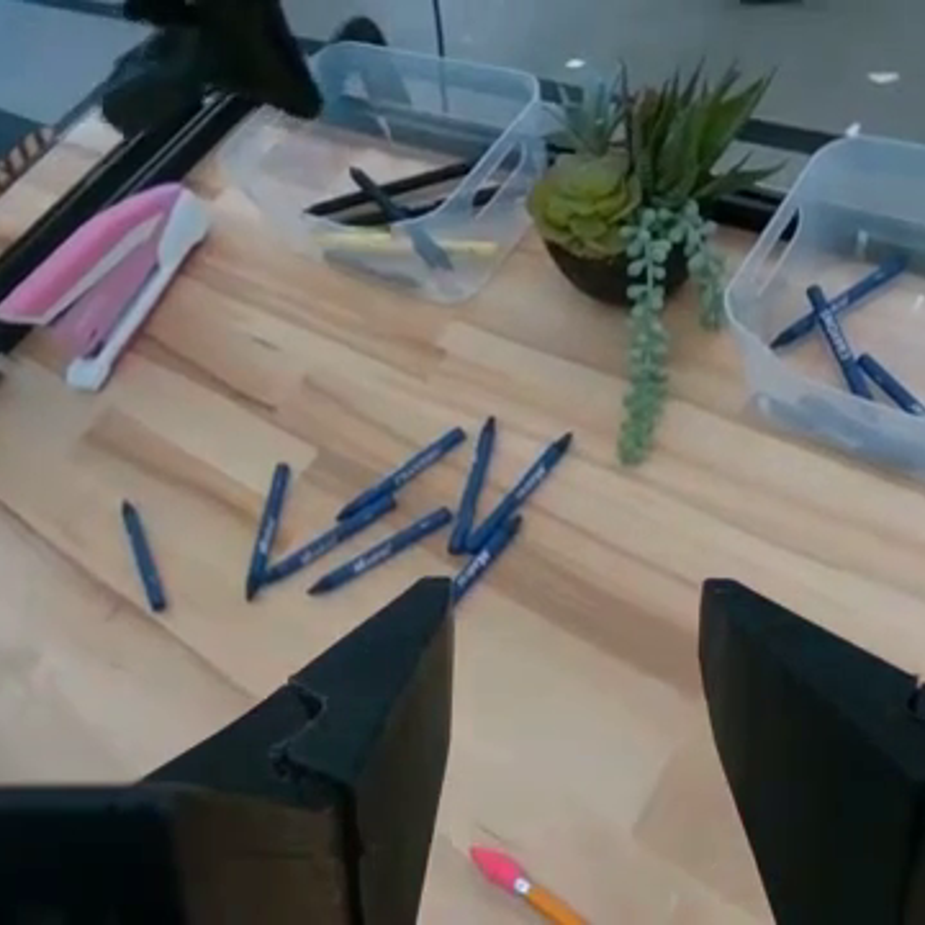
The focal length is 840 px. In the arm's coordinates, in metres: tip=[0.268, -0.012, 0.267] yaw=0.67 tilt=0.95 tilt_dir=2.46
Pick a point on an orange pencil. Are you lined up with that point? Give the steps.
Orange pencil: at (499, 869)
Going straight down, the gripper lands at: (731, 867)
Error right in the image ≈ -0.097 m
Error up in the image ≈ 0.002 m
Image right, in the arm's axes = (cos(yaw), sin(yaw)) = (cos(0.67), sin(0.67)) = (0.784, 0.621)
Image up, in the arm's axes = (-sin(yaw), cos(yaw)) = (-0.621, 0.784)
Move = error right × image right + error up × image up = -0.097 × (0.784, 0.621) + 0.002 × (-0.621, 0.784) = (-0.077, -0.059) m
New position = tip + move = (0.268, -0.012) + (-0.077, -0.059) = (0.191, -0.071) m
Length of the move = √((-0.077)² + (-0.059)²) = 0.097 m
Lined up (within 0.02 m)? 0.097 ≥ 0.02, so no
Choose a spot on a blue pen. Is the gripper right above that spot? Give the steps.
Blue pen: at (430, 453)
Going straight down, the gripper lands at: (731, 867)
Error right in the image ≈ -0.141 m
Error up in the image ≈ 0.221 m
Image right, in the arm's axes = (cos(yaw), sin(yaw)) = (cos(0.67), sin(0.67)) = (0.784, 0.621)
Image up, in the arm's axes = (-sin(yaw), cos(yaw)) = (-0.621, 0.784)
Move = error right × image right + error up × image up = -0.141 × (0.784, 0.621) + 0.221 × (-0.621, 0.784) = (-0.248, 0.086) m
New position = tip + move = (0.268, -0.012) + (-0.248, 0.086) = (0.020, 0.074) m
Length of the move = √((-0.248)² + 0.086²) = 0.262 m
Lined up (within 0.02 m)? 0.262 ≥ 0.02, so no
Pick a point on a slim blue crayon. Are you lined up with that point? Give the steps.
Slim blue crayon: at (887, 271)
Going straight down, the gripper lands at: (731, 867)
Error right in the image ≈ 0.126 m
Error up in the image ≈ 0.299 m
Image right, in the arm's axes = (cos(yaw), sin(yaw)) = (cos(0.67), sin(0.67)) = (0.784, 0.621)
Image up, in the arm's axes = (-sin(yaw), cos(yaw)) = (-0.621, 0.784)
Move = error right × image right + error up × image up = 0.126 × (0.784, 0.621) + 0.299 × (-0.621, 0.784) = (-0.087, 0.313) m
New position = tip + move = (0.268, -0.012) + (-0.087, 0.313) = (0.181, 0.301) m
Length of the move = √((-0.087)² + 0.313²) = 0.325 m
Lined up (within 0.02 m)? 0.325 ≥ 0.02, so no
